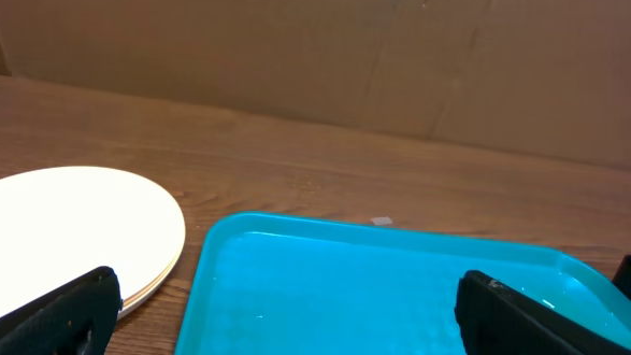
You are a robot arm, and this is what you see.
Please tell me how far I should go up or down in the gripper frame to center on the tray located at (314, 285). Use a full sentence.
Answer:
The up/down move of the end effector in its own frame that lines it up with the tray located at (314, 285) is 15.9 centimetres down.
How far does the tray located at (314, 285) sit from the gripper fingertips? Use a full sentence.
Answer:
From the fingertips, the distance to the tray located at (314, 285) comes to 22.4 centimetres.
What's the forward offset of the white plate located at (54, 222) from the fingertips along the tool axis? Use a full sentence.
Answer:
Along the tool axis, the white plate located at (54, 222) sits beyond the tool tip by 17.6 centimetres.
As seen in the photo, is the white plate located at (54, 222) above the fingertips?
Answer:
Yes.
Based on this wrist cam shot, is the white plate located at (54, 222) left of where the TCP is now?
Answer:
yes
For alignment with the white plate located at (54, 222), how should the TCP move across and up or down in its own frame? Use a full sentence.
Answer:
The sideways and vertical offset from the gripper's axis to the white plate located at (54, 222) is 20.3 centimetres to the left and 10.7 centimetres down.
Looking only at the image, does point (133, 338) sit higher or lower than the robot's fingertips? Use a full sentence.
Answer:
In the image, point (133, 338) appears lower than the robot's fingertips.
